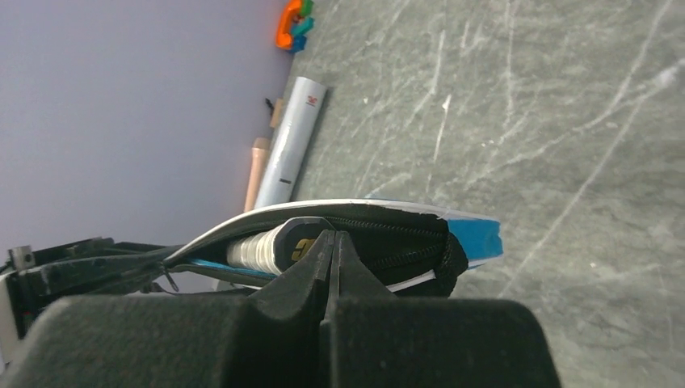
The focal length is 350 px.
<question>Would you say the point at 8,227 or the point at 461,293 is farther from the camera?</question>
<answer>The point at 8,227.</answer>
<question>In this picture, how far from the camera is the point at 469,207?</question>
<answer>17.1 in.</answer>
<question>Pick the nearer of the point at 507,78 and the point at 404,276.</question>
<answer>The point at 404,276.</answer>
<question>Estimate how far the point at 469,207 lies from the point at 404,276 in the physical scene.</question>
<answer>11.9 in.</answer>
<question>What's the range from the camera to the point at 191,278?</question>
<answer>33.3 in.</answer>
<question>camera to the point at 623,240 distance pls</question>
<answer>12.3 in.</answer>
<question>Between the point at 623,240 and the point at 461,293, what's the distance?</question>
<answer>6.8 in.</answer>
